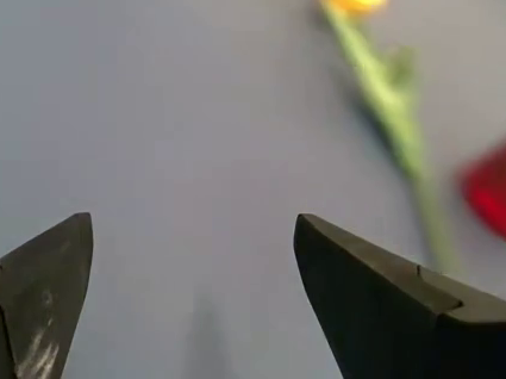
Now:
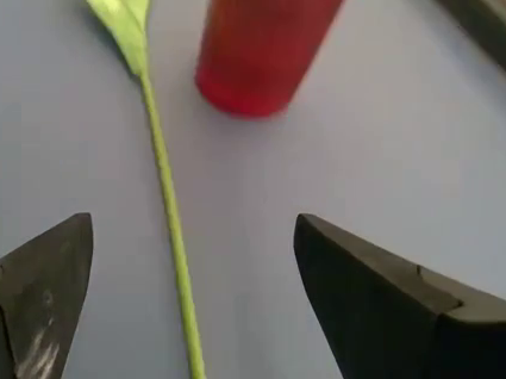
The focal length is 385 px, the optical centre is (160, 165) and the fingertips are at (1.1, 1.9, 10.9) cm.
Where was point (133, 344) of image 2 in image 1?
out of view
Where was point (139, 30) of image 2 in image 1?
[413, 131]
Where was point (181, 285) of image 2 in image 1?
out of view
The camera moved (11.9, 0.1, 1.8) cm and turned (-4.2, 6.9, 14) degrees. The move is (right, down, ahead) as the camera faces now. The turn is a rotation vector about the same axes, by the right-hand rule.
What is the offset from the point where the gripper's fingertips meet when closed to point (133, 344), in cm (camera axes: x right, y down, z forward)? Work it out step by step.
Match in image 1: out of view, so can't triangulate
Depth by eye ≈ 13.7 cm
Right of the camera = (x − centre x) × depth ÷ focal length = (133 − 160) × 13.7 ÷ 385 = -1.0 cm
Down from the camera = (y − centre y) × depth ÷ focal length = (344 − 165) × 13.7 ÷ 385 = 6.4 cm
From the fingertips = (right, down, depth) − fingertips = (-1.0, 6.4, 13.7) − (1.1, 1.9, 10.9) = (-2.1, 4.5, 2.8) cm
Between the fingers? no
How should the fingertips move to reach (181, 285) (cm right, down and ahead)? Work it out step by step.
Match in image 1: out of view, so can't triangulate
Depth by eye ≈ 14.8 cm
Right of the camera = (x − centre x) × depth ÷ focal length = (181 − 160) × 14.8 ÷ 385 = 0.8 cm
Down from the camera = (y − centre y) × depth ÷ focal length = (285 − 165) × 14.8 ÷ 385 = 4.6 cm
From the fingertips = (right, down, depth) − fingertips = (0.8, 4.6, 14.8) − (1.1, 1.9, 10.9) = (-0.3, 2.7, 3.9) cm
Between the fingers? no
